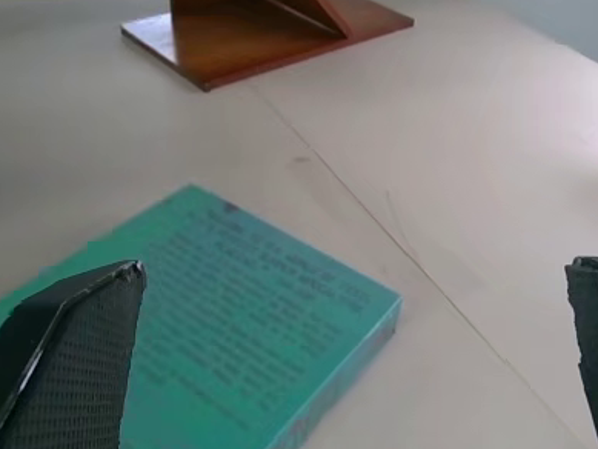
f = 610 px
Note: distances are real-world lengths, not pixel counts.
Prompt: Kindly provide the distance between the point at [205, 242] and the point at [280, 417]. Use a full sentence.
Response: The direct distance between the point at [205, 242] and the point at [280, 417] works out to 12.1cm.

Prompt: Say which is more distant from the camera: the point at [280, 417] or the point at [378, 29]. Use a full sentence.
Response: Measured from the camera, the farther of the point at [280, 417] and the point at [378, 29] is the point at [378, 29].

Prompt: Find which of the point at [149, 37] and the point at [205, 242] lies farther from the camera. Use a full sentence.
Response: Between the point at [149, 37] and the point at [205, 242], the more distant from the lens is the point at [149, 37].

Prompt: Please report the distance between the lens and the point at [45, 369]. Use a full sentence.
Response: The point at [45, 369] lies at roughly 6.7cm from the camera.

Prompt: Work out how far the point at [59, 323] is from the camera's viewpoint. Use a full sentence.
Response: In this image, the depth of the point at [59, 323] is roughly 7.3cm.

